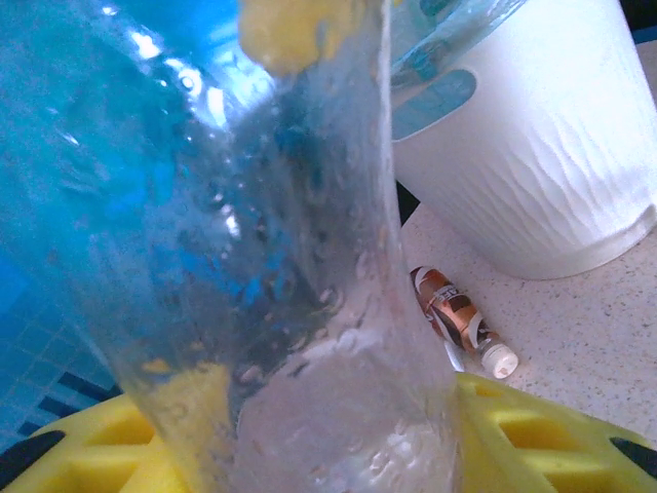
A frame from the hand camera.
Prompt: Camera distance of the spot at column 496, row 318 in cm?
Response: The camera is 45.6 centimetres from the spot at column 496, row 318.

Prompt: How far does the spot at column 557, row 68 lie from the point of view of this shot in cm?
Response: About 30.3 centimetres.

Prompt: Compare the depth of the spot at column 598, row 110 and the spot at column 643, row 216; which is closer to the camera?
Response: The spot at column 598, row 110 sits closer.

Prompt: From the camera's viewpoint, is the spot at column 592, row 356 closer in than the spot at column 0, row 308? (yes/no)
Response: Yes.

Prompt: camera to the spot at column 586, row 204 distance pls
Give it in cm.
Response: Roughly 37.9 centimetres from the viewpoint.

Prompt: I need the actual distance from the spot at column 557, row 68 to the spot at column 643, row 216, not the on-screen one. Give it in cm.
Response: About 19.9 centimetres, straight-line.

